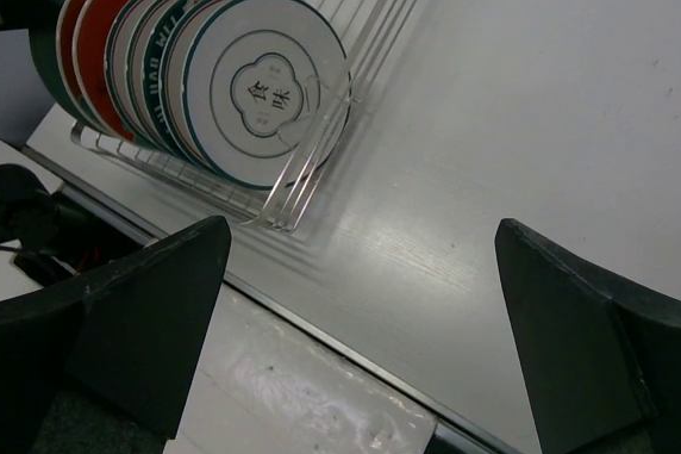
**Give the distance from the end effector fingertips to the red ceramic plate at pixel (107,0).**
0.440m

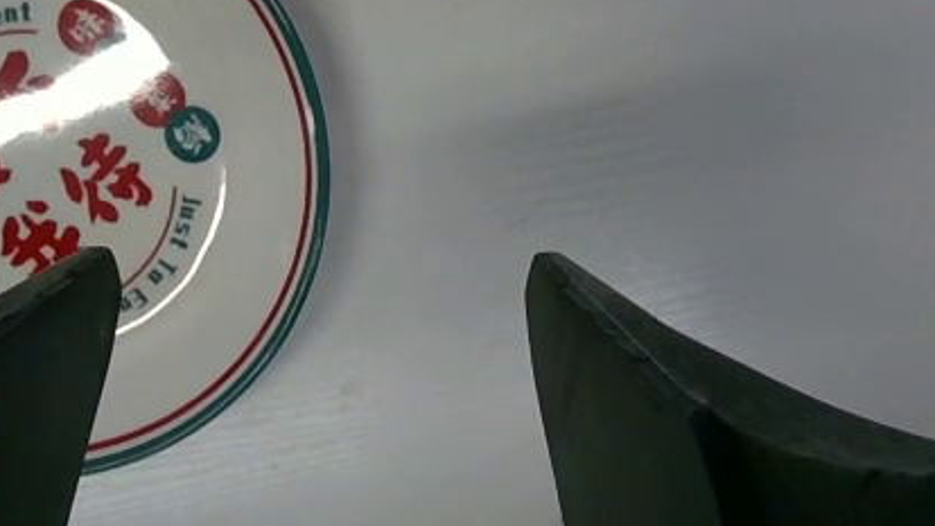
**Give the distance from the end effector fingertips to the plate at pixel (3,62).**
0.183m

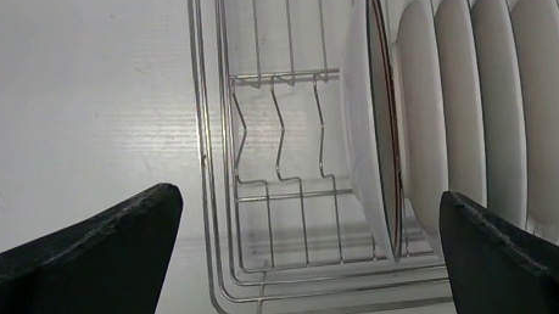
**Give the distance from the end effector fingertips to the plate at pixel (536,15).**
0.201m

